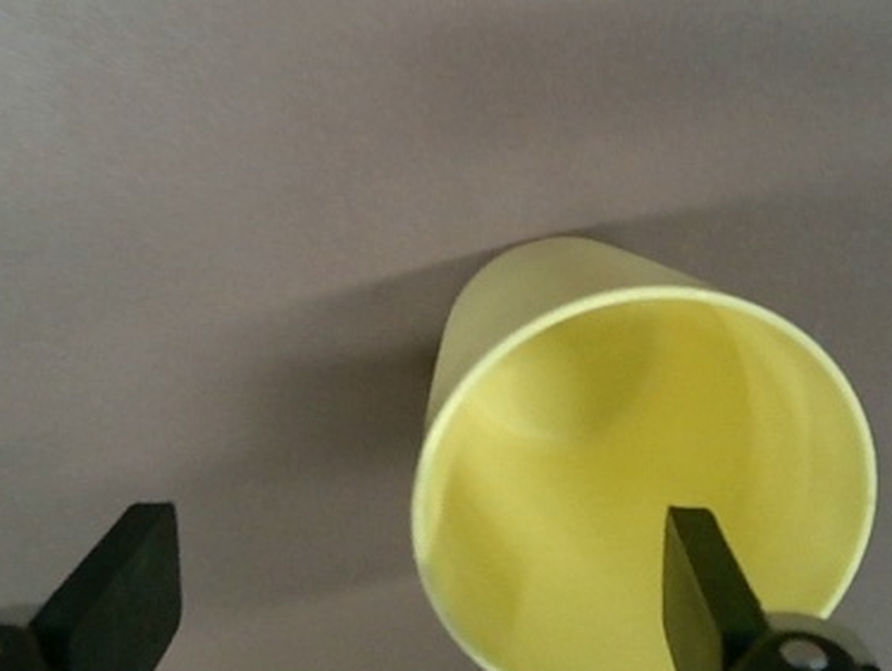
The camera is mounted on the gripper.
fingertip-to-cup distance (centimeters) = 8.1
